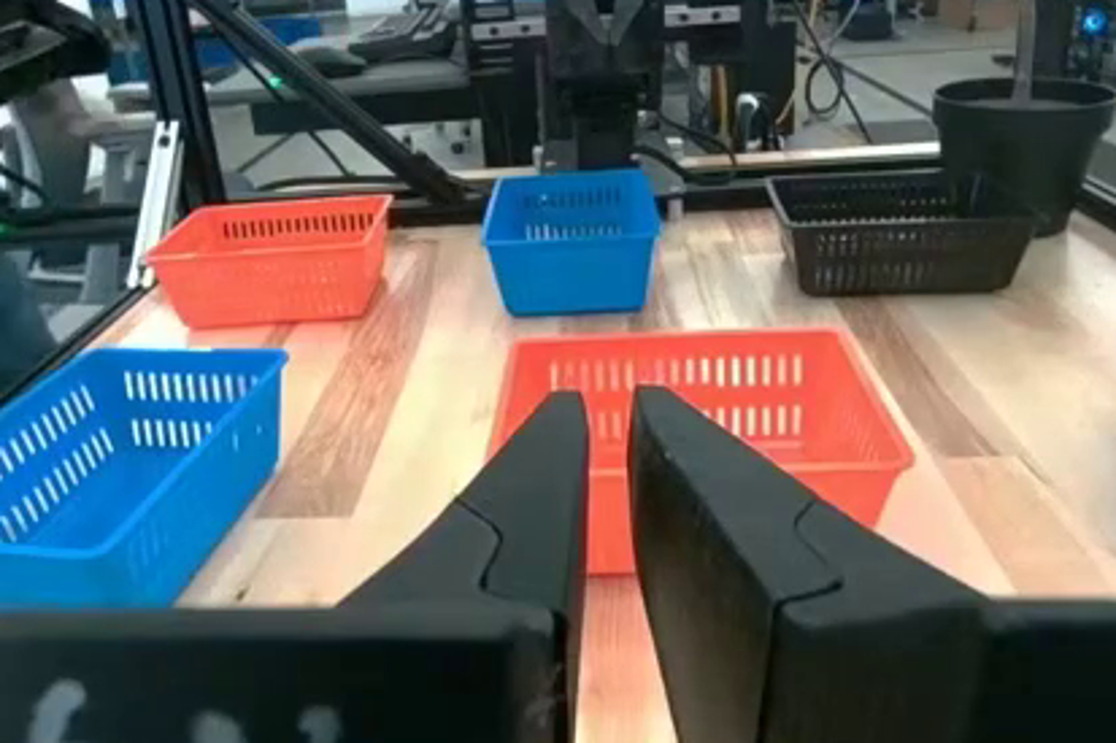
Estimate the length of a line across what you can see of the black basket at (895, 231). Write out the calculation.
Actual span ≈ 14.9 cm
Opposite edges: (788, 235), (1034, 228)
Apparent span = √((1034 - 788)² + (235 - 228)²) = 246 px
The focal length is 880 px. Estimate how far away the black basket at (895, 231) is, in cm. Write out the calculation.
Distance from the camera = focal length × actual span / apparent span = 880 × 14.9 / 246 = 53.3 cm
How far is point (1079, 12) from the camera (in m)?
3.997
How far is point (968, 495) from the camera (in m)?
0.371
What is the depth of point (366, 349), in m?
0.552
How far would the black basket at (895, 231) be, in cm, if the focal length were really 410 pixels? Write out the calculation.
Distance from the camera = focal length × actual span / apparent span = 410 × 14.9 / 246 = 24.8 cm
